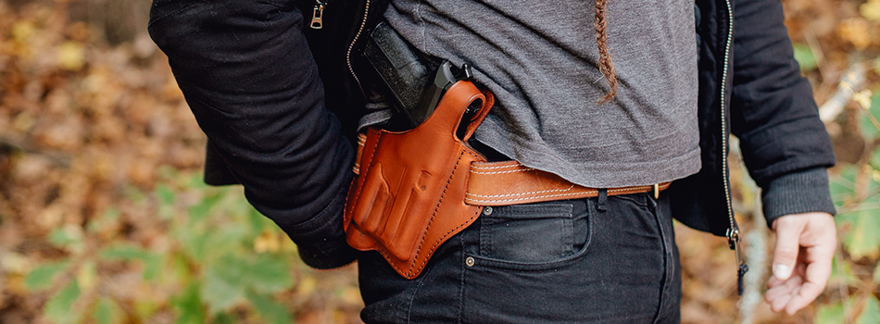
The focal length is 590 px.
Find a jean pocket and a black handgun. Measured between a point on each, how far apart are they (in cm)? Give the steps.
Jean pocket: at (530, 233), depth ≈ 54.3 cm
Black handgun: at (410, 74), depth ≈ 56.0 cm
Offset in the image plane ≈ 18.6 cm
Depth offset = 56.0 − 54.3 = 1.7 cm
Total distance = √(offset in the image plane² + depth offset²) = √(18.6² + 1.7²) = 18.7 cm
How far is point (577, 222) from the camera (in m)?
0.555
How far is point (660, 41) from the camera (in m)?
0.552
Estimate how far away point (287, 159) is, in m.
0.557
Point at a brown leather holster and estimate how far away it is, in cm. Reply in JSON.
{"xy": [416, 184], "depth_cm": 57.4}
